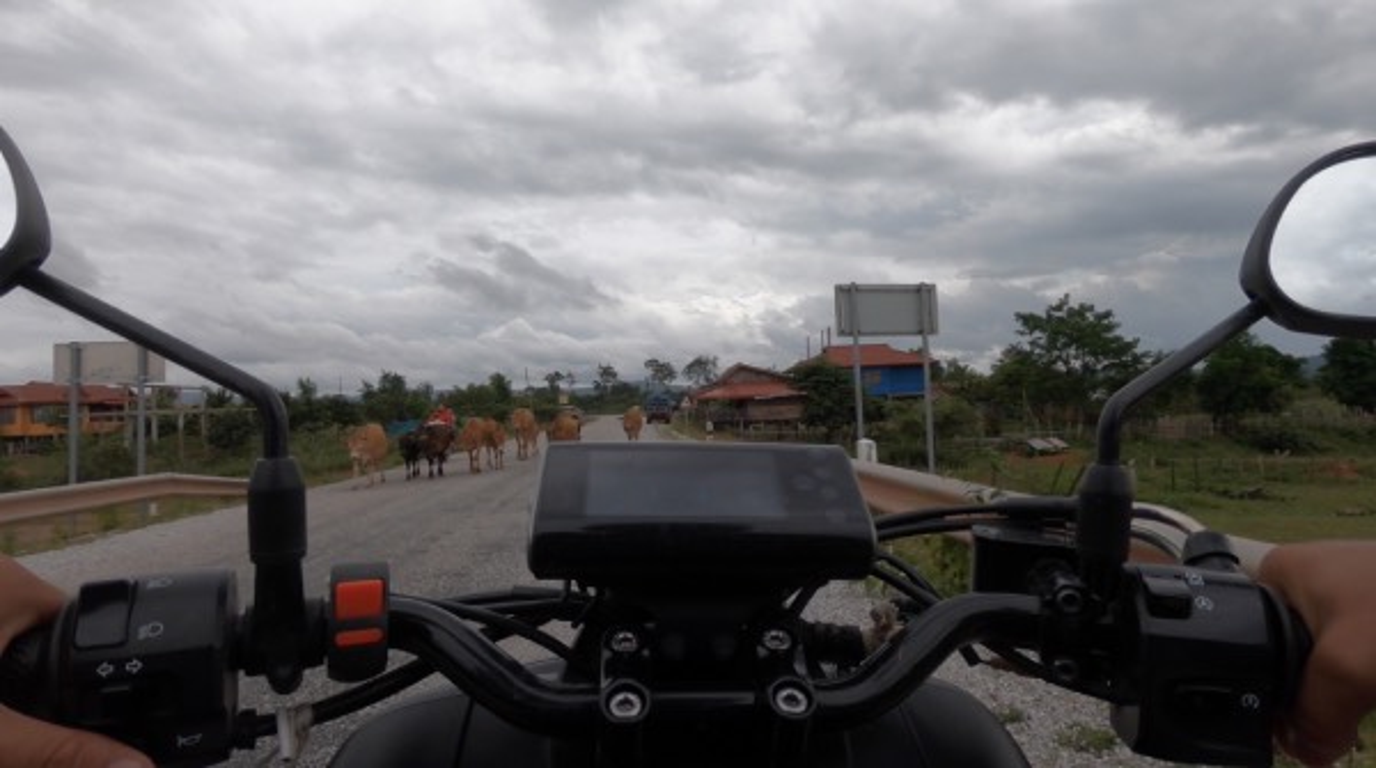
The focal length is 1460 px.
Q1. Distance, the digital speedometer screen at (698,512) to the mirror stem at (1120,480) (inches)?
A1. 8.2 in.

Q2. Checking: how far is the spot at (757,521) from my camera right now (inches)?
A2. 28.0 in.

Q3. Work out how far the mirror stem at (1120,480) is from the camera's viewpoint. (in inches)
A3. 28.2 in.

